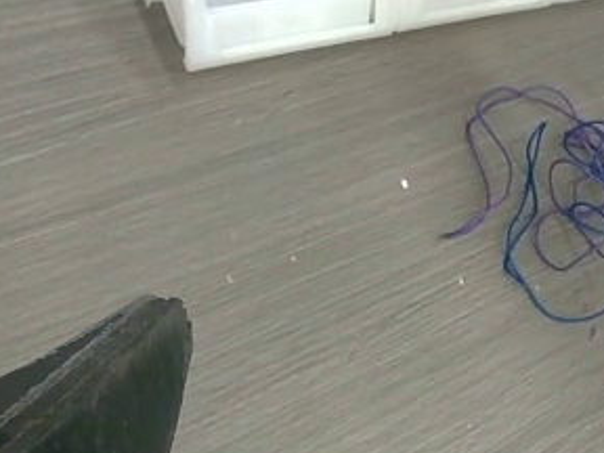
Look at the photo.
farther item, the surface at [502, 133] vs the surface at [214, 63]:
surface at [502, 133]
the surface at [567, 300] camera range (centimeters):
46
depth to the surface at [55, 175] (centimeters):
40
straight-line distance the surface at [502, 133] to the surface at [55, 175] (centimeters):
25
